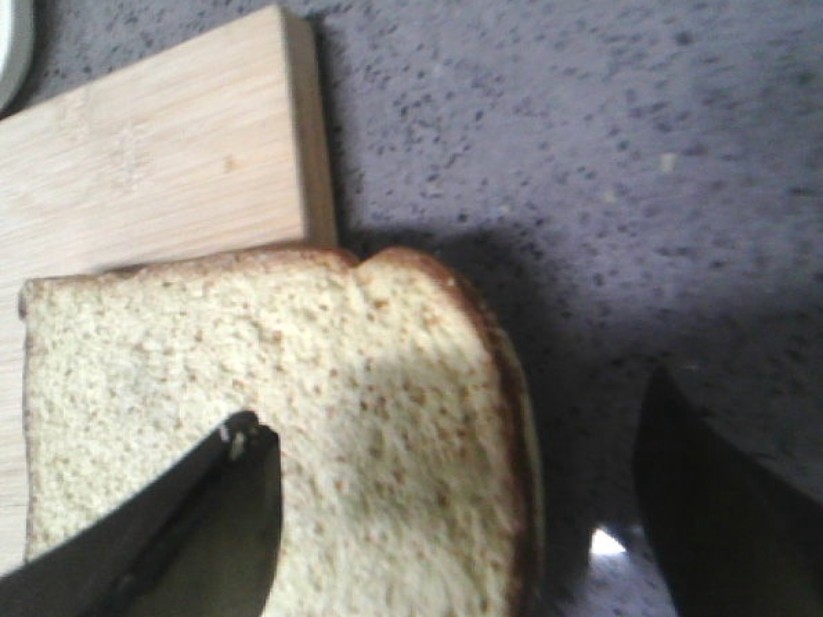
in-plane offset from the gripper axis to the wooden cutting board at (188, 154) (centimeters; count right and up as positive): -7.8, 3.2
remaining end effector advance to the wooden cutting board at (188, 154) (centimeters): 10.3
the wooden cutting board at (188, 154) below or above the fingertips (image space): above
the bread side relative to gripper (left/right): left
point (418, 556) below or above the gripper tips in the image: below
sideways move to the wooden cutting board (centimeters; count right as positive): -7.8
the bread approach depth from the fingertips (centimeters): 3.4
